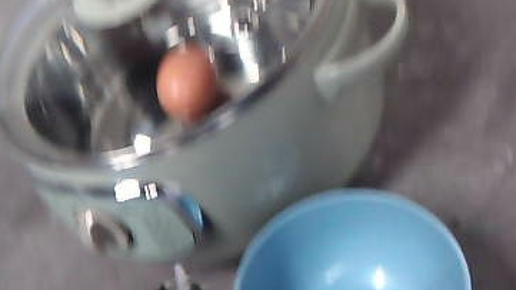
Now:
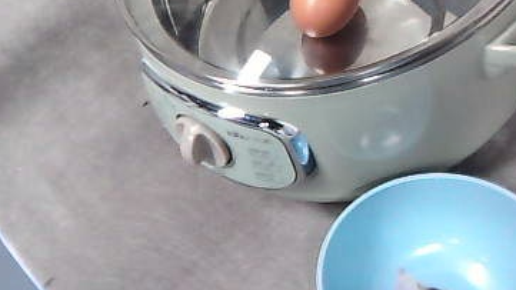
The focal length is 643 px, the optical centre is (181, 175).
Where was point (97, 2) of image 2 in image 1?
[2, 153]
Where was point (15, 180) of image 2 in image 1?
out of view
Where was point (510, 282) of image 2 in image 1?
[418, 281]
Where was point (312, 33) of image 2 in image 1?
[185, 115]
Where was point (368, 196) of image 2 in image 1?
[264, 236]
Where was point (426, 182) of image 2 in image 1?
[312, 209]
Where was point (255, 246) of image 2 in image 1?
out of view
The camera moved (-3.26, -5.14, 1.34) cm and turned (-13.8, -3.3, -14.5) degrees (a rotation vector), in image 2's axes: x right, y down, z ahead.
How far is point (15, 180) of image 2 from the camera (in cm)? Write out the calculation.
In image 1: out of view, so can't triangulate
Depth by eye ≈ 51.4 cm
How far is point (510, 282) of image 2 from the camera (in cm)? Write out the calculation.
In image 1: (418, 281)
Lens distortion: small
With the camera's turn undone = (418, 281) rotated by (13.8, 3.3, 14.5) degrees = (440, 188)
Shift in y = 188 - 282 = -94 px
Pixels from centre = 188 - 175 = 13 px
Depth = (focal length * move down - pixels from centre * move ahead) / shift = (643 * (-5.14) - 13 * 1.34) / (-94) = (-3305.02 - 17.42) / (-94) = -3322.44 / (-94) = 35.3 cm
